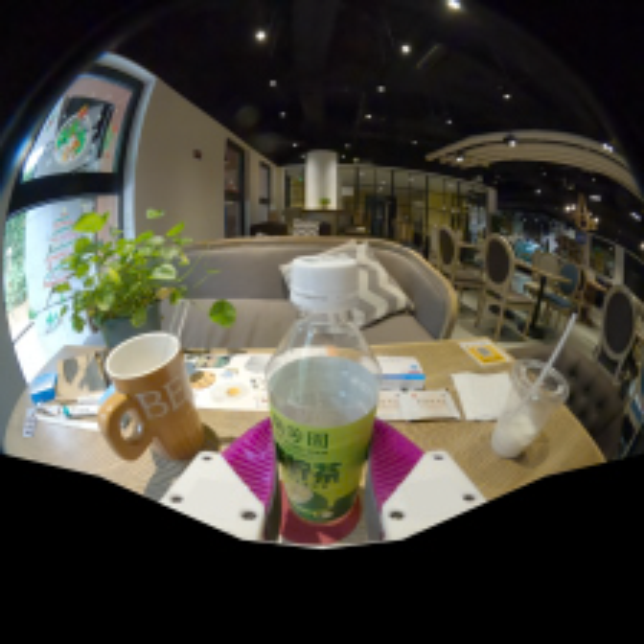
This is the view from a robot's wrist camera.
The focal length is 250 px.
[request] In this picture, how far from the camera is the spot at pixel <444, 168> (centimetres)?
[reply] 474.0 centimetres
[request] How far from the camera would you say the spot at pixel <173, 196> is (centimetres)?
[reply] 176.3 centimetres
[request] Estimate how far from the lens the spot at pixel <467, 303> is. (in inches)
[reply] 121.9 inches
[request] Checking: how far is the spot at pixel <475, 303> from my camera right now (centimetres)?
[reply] 310.1 centimetres
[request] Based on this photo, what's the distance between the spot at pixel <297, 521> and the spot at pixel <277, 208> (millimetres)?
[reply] 6209 millimetres
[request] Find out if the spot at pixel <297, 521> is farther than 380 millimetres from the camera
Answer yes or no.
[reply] No
